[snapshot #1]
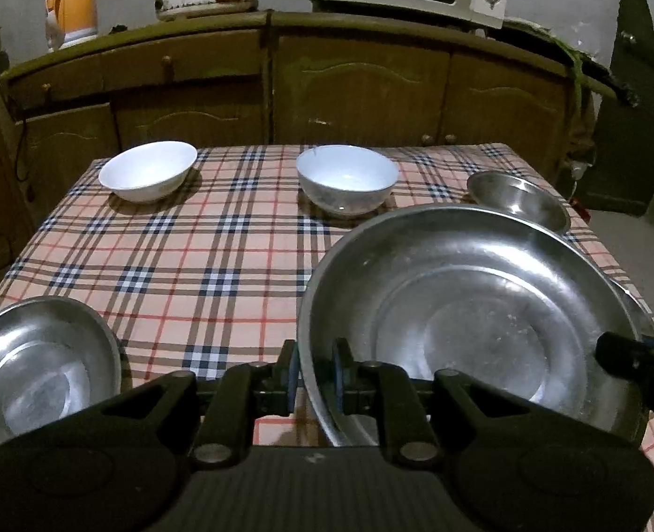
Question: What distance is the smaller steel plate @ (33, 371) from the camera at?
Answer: 9.0 inches

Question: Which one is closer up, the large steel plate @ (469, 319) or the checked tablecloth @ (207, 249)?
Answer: the large steel plate

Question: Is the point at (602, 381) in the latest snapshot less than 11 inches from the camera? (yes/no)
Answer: yes

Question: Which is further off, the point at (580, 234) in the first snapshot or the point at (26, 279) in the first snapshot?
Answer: the point at (580, 234) in the first snapshot

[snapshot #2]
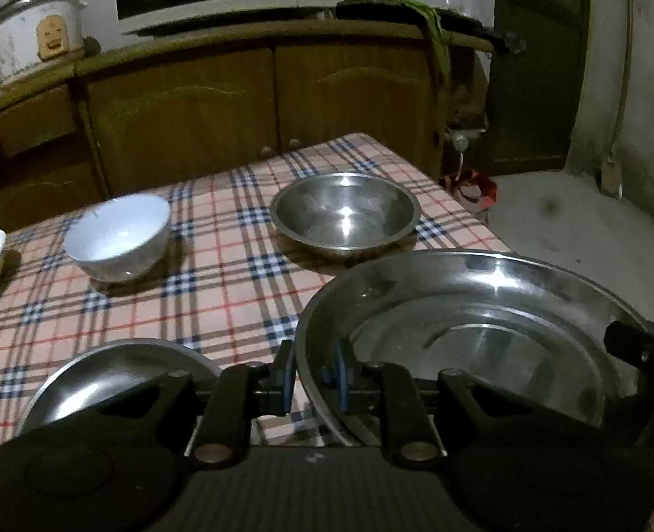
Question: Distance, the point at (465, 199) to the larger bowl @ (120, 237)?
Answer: 38.8 inches

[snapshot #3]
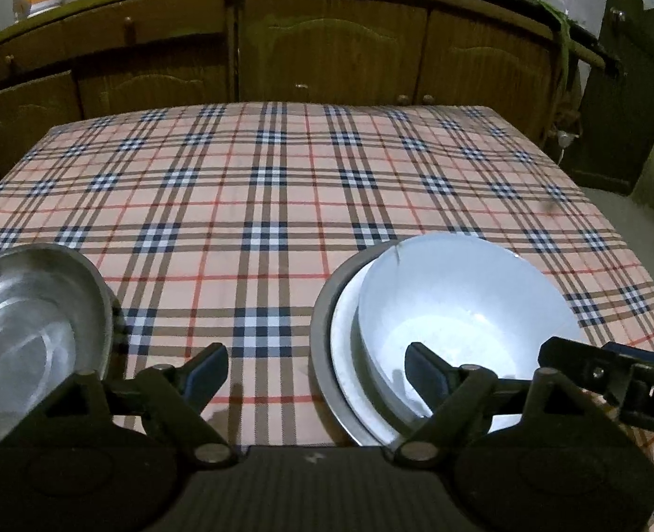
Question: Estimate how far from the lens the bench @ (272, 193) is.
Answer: 13.2 inches

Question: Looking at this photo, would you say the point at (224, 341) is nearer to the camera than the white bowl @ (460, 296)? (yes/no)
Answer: no

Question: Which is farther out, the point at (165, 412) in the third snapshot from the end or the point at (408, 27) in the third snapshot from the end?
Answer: the point at (408, 27) in the third snapshot from the end

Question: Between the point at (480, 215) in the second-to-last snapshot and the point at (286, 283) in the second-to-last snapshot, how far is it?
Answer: 36.2 inches

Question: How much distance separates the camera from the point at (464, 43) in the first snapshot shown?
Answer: 22.3 inches

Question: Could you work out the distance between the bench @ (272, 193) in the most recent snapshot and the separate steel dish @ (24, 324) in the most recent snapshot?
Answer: 10.2 inches

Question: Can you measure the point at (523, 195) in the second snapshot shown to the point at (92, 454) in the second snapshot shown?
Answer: 66.5 inches

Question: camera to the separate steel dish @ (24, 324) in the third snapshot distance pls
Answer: 7.6 inches

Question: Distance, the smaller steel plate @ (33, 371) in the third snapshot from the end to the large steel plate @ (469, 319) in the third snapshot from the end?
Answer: 14.4 inches

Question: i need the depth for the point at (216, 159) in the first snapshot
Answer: 21.2 inches

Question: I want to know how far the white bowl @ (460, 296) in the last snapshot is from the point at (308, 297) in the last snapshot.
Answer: 4.3 inches

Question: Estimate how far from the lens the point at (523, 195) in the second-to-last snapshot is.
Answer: 55.2 inches

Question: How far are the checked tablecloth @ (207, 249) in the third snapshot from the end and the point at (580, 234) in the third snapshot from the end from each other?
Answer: 21.4 inches

